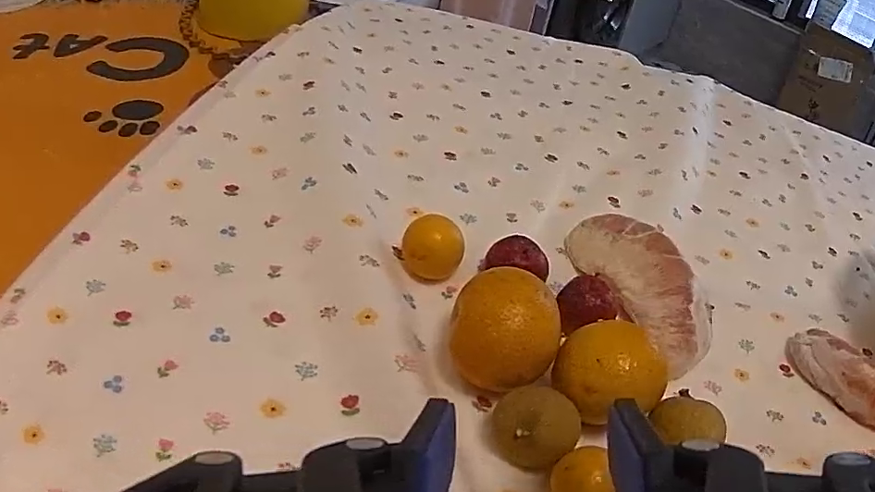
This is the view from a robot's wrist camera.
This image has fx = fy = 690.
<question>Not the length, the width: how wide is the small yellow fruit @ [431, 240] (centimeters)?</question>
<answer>2.4 centimeters or so.</answer>
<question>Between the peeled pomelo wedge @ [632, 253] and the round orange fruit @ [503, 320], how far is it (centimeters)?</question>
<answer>Estimated: 9.6 centimeters.</answer>
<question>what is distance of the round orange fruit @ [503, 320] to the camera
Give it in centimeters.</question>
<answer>Its depth is about 22.1 centimeters.</answer>
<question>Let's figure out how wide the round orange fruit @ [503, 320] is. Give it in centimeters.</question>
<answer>Something like 3.6 centimeters.</answer>
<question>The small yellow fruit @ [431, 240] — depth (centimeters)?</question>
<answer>Around 26.5 centimeters.</answer>
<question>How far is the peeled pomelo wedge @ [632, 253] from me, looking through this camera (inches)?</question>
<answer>Approximately 11.7 inches.</answer>
